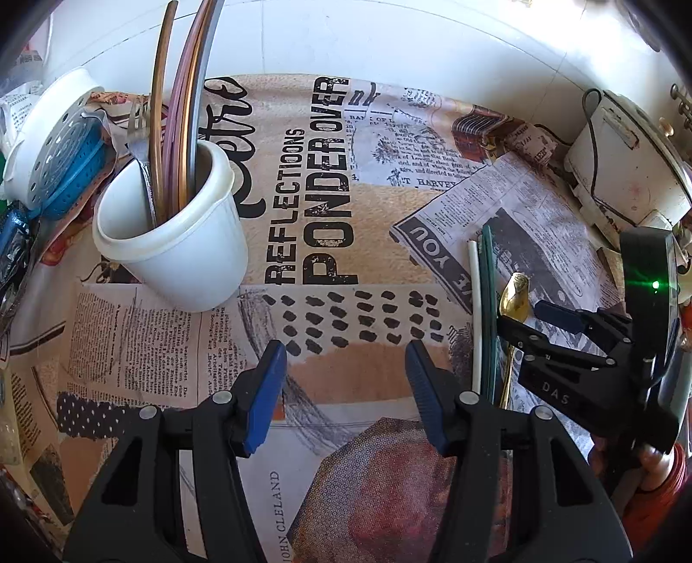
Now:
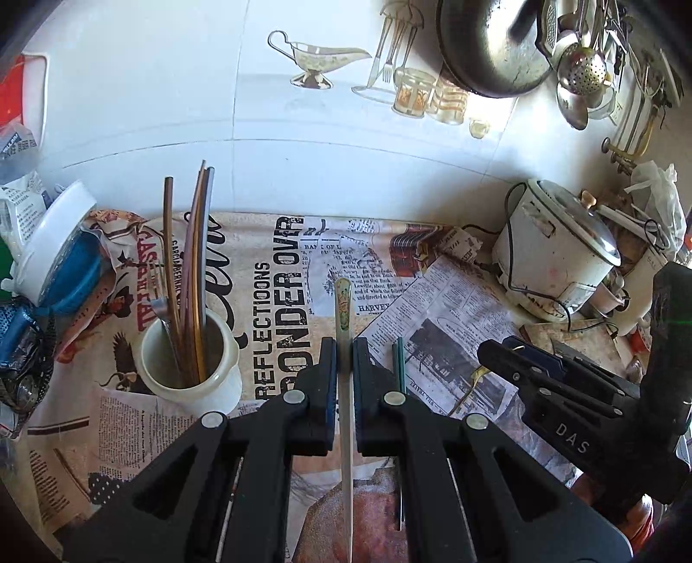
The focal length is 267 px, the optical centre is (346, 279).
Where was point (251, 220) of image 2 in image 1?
[283, 80]
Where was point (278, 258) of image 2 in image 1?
[316, 125]
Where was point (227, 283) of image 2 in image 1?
[249, 148]
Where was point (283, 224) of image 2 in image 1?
[323, 85]
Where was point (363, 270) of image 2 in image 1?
[421, 145]
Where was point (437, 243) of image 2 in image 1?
[505, 137]
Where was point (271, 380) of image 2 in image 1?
[291, 257]
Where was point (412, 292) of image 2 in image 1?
[481, 177]
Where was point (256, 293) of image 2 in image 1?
[284, 157]
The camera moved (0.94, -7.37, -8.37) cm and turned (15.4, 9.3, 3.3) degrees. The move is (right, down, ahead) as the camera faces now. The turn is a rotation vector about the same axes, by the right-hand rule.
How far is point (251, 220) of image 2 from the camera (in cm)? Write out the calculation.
In image 1: (283, 80)
Lens distortion: too large to triangulate
Depth by eye ≈ 37.2 cm
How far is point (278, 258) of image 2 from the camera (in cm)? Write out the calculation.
In image 1: (316, 125)
Lens distortion: too large to triangulate
Depth by eye ≈ 40.9 cm
